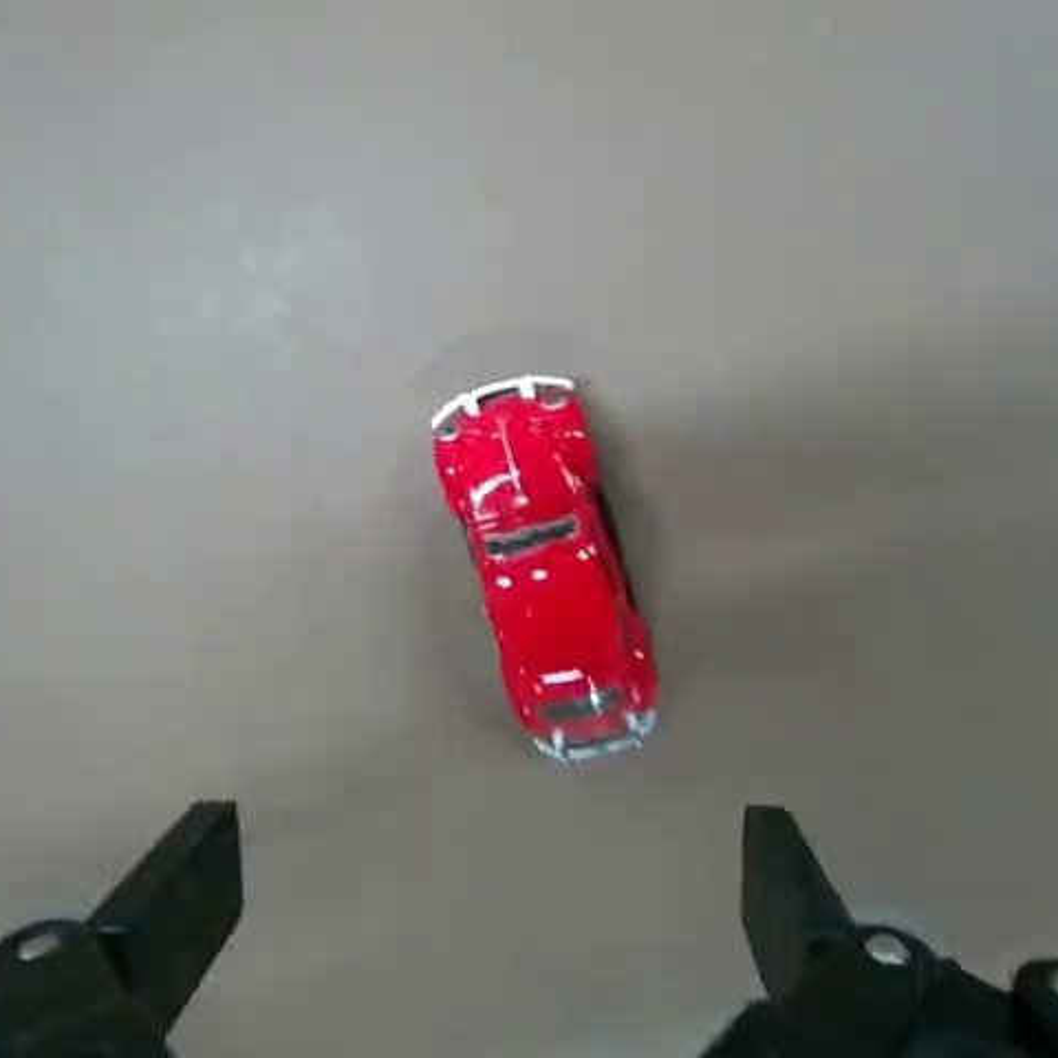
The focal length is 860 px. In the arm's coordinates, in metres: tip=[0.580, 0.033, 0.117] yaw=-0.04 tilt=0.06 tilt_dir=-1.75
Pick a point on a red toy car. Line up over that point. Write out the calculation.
Red toy car: at (516, 457)
Spot straight below the gripper: (520, 663)
Gap right in the picture: about 0.000 m
Gap up in the picture: about 0.058 m
Picture right, in the arm's axes = (cos(yaw), sin(yaw)) = (cos(-0.04), sin(-0.04)) = (0.999, -0.040)
Picture up, in the arm's axes = (-sin(yaw), cos(yaw)) = (0.040, 0.999)
Move = gap right * picture right + gap up * picture up = 0.000 * (0.999, -0.040) + 0.058 * (0.040, 0.999) = (0.002, 0.058) m
New position = tip + move = (0.580, 0.033) + (0.002, 0.058) = (0.582, 0.091) m
Distance to move = sqrt(0.002^2 + 0.058^2) = 0.058 m
Lined up before moving (within 0.02 m)? 0.058 >= 0.02, so no
